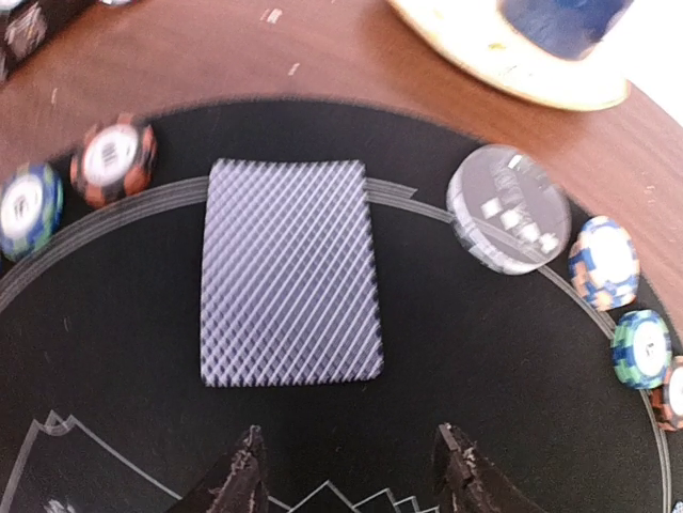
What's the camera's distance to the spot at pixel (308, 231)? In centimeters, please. 13.7 cm
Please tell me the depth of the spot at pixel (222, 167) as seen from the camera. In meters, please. 0.142 m
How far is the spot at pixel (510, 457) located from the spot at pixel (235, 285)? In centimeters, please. 12.5 cm
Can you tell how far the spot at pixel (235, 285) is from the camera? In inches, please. 5.0 in
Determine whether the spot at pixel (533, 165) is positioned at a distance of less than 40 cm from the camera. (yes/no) Yes
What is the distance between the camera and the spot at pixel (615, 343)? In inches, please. 5.4 in
